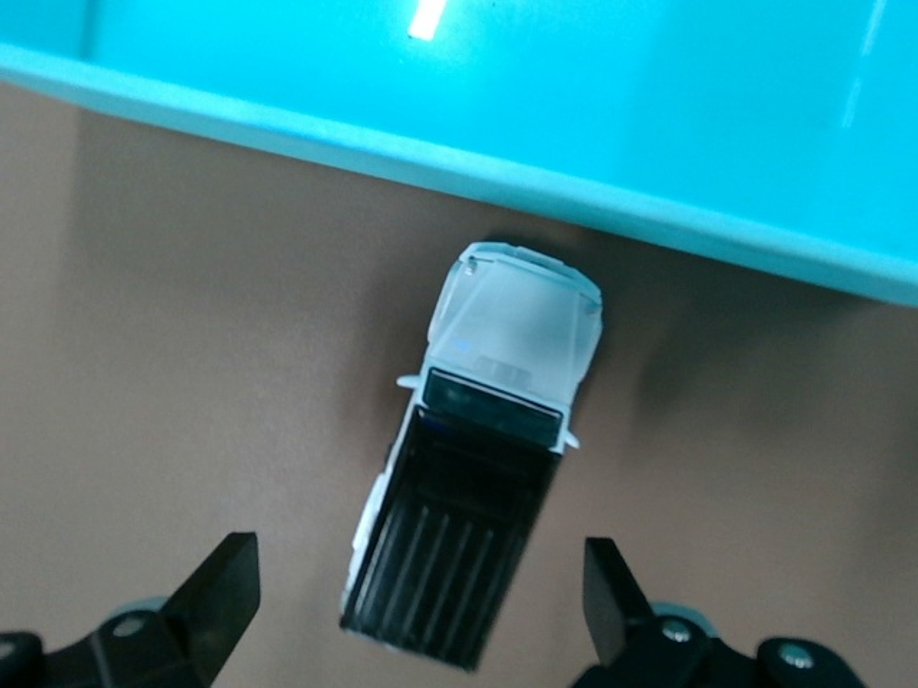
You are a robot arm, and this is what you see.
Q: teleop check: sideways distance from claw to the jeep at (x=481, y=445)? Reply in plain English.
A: The side-to-side move that centers the gripper on the jeep at (x=481, y=445) is 0.6 in to the right.
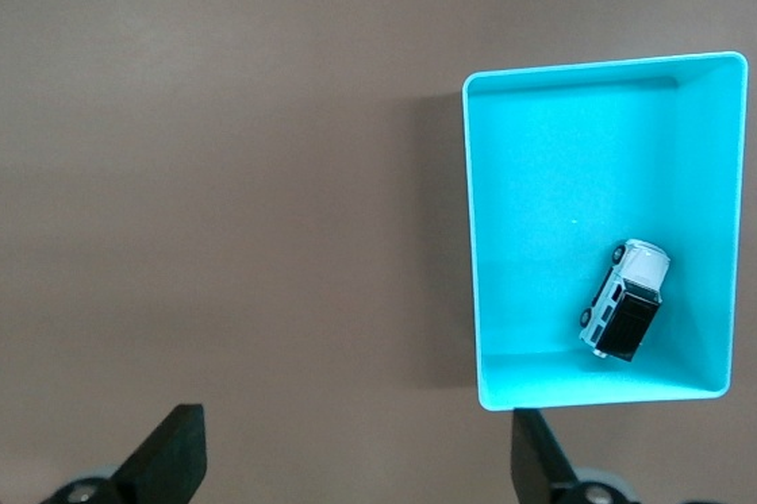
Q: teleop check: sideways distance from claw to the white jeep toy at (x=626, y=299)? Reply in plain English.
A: The side-to-side move that centers the gripper on the white jeep toy at (x=626, y=299) is 9.7 in to the right.
